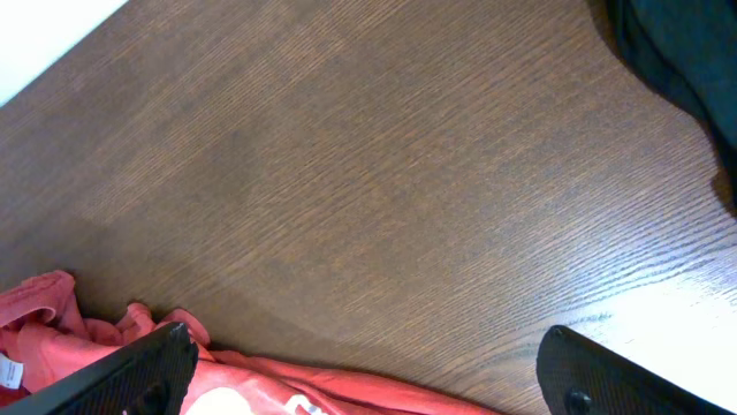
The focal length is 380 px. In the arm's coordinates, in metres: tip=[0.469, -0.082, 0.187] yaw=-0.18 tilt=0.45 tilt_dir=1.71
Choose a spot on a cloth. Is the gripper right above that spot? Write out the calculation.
Cloth: at (54, 340)
Going straight down, the gripper lands at: (404, 252)
Offset right in the picture ≈ -0.266 m
Offset up in the picture ≈ -0.071 m
Picture right, in the arm's axes = (cos(yaw), sin(yaw)) = (cos(-0.18), sin(-0.18)) = (0.984, -0.179)
Picture up, in the arm's axes = (-sin(yaw), cos(yaw)) = (0.179, 0.984)
Move = offset right * picture right + offset up * picture up = -0.266 * (0.984, -0.179) + (-0.071) * (0.179, 0.984) = (-0.274, -0.022) m
Goal = tip + move = (0.469, -0.082) + (-0.274, -0.022) = (0.195, -0.104) m
Length of the move = sqrt((-0.274)^2 + (-0.022)^2) = 0.275 m
Lined up (within 0.02 m)? 0.275 >= 0.02, so no
